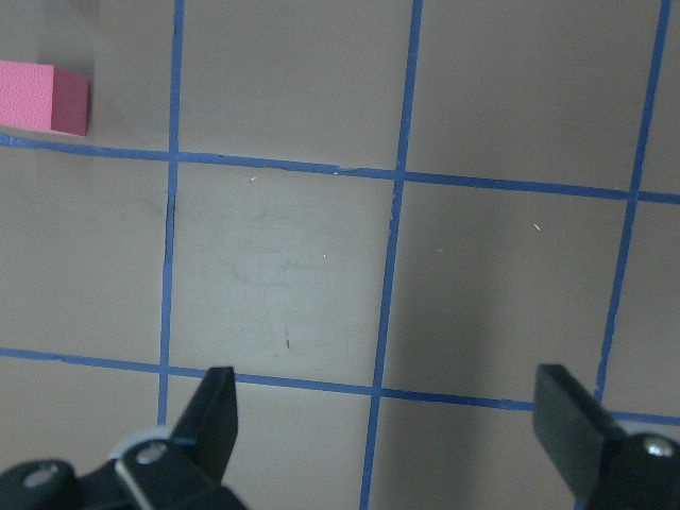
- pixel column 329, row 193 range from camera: 522 mm.
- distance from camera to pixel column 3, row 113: 467 mm.
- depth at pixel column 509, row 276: 525 mm.
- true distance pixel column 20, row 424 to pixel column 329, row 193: 451 mm.
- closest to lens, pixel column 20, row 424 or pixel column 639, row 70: Pixel column 639, row 70.
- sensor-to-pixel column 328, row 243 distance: 530 mm.
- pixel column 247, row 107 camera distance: 514 mm.
